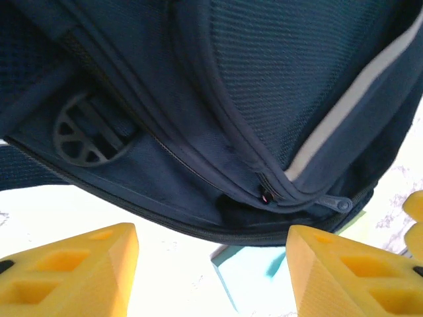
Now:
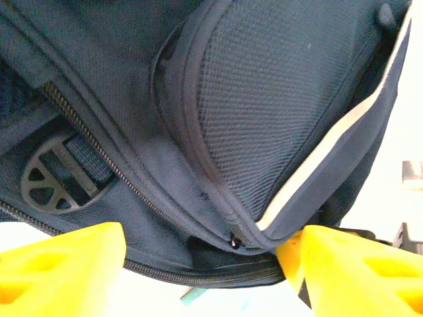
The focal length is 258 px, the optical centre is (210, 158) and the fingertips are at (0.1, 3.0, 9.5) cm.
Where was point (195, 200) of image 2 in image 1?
[221, 153]
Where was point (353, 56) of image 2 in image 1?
out of view
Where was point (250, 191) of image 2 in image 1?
[275, 137]
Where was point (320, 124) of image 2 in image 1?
[348, 69]
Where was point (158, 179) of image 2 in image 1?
[181, 129]
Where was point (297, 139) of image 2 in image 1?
[324, 86]
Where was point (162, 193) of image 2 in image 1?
[186, 144]
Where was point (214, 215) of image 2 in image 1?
[241, 168]
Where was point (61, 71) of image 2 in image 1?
[78, 20]
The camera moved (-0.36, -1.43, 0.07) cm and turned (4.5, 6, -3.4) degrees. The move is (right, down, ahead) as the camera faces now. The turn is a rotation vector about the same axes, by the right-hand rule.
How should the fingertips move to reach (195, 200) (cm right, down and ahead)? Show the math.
In image 1: (221, 153)
Lens distortion: small
Without the rotation = (221, 153) rotated by (-4.5, -6, 3.4) degrees = (194, 173)
Shift in y = 173 - 200 = -27 px
Pixels from centre = 173 - 158 = 15 px
Depth = (focal length * move down - pixels from centre * move ahead) / shift = (258 * (-1.43) - 15 * 0.07) / (-27) = (-368.94 - 1.05) / (-27) = -369.99 / (-27) = 13.7 cm
Right of the camera = (x - centre x) * depth / focal length = (195 - 210) * 13.7 / 258 = -0.8 cm
Down from the camera = (y - centre y) * depth / focal length = (200 - 158) * 13.7 / 258 = 2.2 cm
From the fingertips = (right, down, depth) - fingertips = (-0.8, 2.2, 13.7) - (0.1, 3.0, 9.5) = (-0.9, -0.8, 4.2) cm
Is that point where the fingertips would close? no
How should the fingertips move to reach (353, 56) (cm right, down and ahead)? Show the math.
In image 1: out of view, so can't triangulate
Depth by eye ≈ 17.2 cm
Right of the camera ≈ 9.7 cm
Down from the camera ≈ -6.9 cm
From the fingertips = (right, down, depth) - fingertips = (9.7, -6.9, 17.2) - (0.1, 3.0, 9.5) = (9.6, -9.9, 7.7) cm
Is that point where the fingertips would close? no
